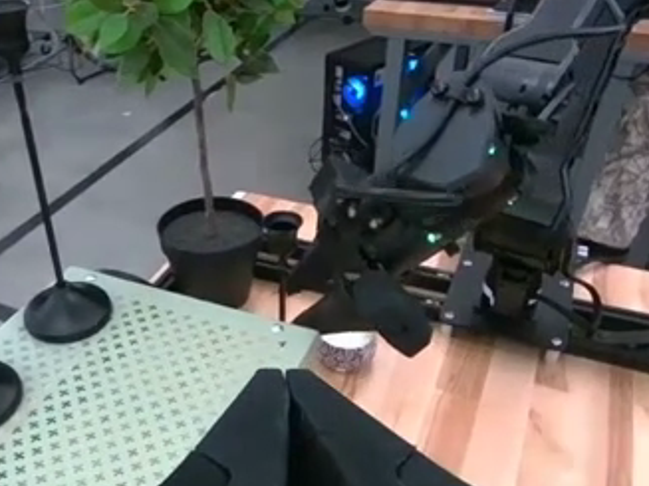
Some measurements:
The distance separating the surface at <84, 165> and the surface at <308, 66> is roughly 1.91 m.
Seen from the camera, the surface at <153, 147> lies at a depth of 3.28 m.
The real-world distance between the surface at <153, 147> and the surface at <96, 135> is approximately 0.38 m.
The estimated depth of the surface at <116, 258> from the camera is 2.40 m.
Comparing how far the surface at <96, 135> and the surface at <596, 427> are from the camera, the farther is the surface at <96, 135>.
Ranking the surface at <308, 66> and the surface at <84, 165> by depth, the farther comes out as the surface at <308, 66>.
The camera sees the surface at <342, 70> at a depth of 2.78 m.
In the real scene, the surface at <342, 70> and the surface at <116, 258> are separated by 1.22 m, point to point.
